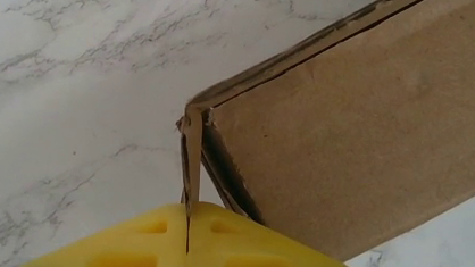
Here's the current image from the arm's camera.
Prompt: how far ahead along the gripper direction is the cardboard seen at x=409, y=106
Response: 3.5 cm.

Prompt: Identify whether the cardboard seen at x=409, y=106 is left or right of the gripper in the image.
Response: Right, that's it.

